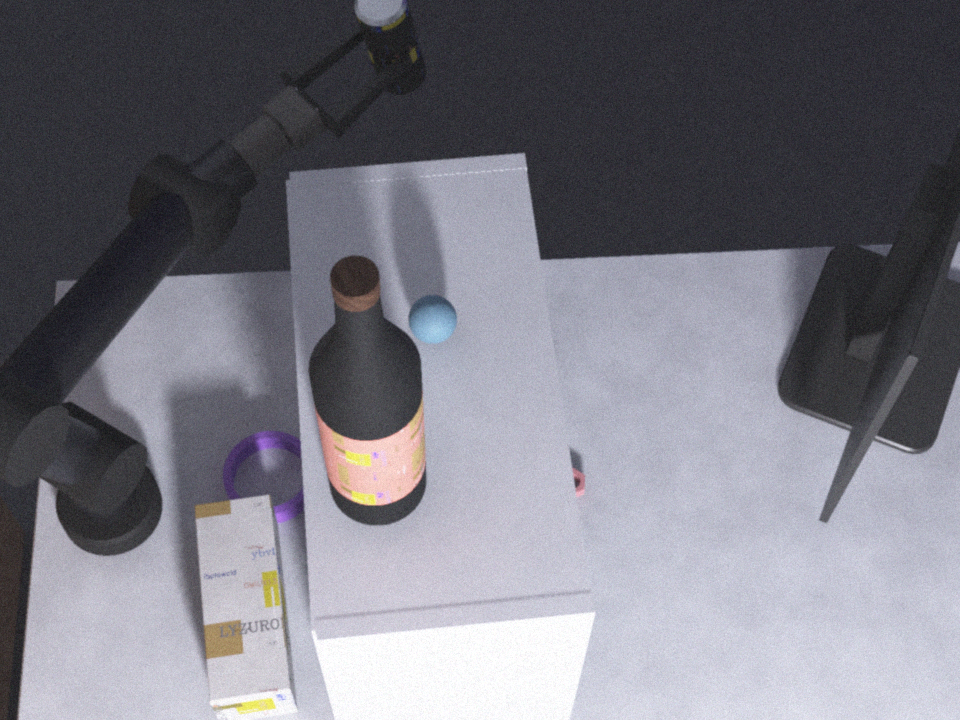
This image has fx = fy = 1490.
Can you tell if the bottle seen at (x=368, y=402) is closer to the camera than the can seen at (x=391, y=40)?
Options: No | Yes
Yes
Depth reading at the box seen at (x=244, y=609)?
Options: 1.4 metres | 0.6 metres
1.4 metres
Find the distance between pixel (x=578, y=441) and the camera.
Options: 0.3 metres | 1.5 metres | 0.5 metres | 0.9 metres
1.5 metres
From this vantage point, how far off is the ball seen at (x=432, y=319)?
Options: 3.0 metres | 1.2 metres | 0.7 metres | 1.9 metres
1.2 metres
